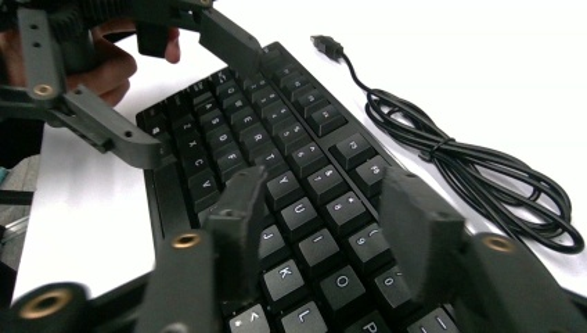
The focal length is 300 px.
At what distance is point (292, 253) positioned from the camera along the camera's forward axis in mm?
134

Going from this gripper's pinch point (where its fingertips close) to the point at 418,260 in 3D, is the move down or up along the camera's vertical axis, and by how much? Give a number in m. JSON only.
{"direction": "down", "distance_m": 0.017}

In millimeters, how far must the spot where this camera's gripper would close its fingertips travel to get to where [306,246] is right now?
33

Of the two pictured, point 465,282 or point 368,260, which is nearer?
point 465,282

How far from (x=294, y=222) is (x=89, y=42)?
161 millimetres

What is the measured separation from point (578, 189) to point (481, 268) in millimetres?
124

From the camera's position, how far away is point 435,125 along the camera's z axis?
0.165 m

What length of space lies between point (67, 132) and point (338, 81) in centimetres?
24.3

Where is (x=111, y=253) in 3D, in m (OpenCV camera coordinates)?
(-0.107, 0.051, 0.176)

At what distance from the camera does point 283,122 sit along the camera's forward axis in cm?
18.1

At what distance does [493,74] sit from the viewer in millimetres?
194

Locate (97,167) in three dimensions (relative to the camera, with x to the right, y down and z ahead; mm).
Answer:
(-149, 1, 228)

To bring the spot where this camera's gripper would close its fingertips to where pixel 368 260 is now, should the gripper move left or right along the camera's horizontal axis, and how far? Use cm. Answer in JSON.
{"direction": "right", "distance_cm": 2.1}

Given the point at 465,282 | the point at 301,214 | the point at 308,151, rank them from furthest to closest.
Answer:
the point at 308,151 → the point at 301,214 → the point at 465,282

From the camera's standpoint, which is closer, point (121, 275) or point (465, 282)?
point (465, 282)

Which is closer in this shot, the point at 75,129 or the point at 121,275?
the point at 75,129

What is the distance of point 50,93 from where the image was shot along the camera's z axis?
0.124 m

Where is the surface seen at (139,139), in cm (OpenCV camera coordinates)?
(-6.6, -1.1, 12.8)

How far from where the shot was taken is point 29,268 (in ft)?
0.601

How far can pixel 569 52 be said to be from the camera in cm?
19.1

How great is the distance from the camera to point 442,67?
209 millimetres

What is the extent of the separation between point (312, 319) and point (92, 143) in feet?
0.392

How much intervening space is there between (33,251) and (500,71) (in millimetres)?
322

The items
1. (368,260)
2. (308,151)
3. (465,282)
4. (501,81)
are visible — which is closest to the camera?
(465,282)

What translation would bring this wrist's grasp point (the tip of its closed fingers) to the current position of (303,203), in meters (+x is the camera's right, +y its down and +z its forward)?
(-0.004, 0.011, 0.030)

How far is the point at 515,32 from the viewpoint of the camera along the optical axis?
0.214 m

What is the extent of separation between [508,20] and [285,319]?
0.851 feet
